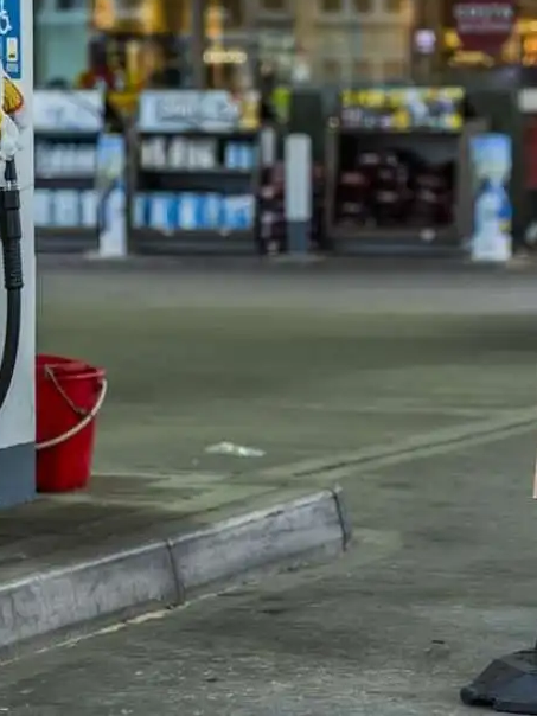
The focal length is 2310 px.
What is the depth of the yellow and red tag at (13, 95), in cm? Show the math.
Endpoints: (10, 78), (8, 115)
True span ≈ 12.2 cm
Span in the image = sqrt((10 - 8)^2 + (115 - 78)^2) = 37 px
Depth = focal length * true span / span in the image = 2310 * 12.2 / 37 = 761.7 cm
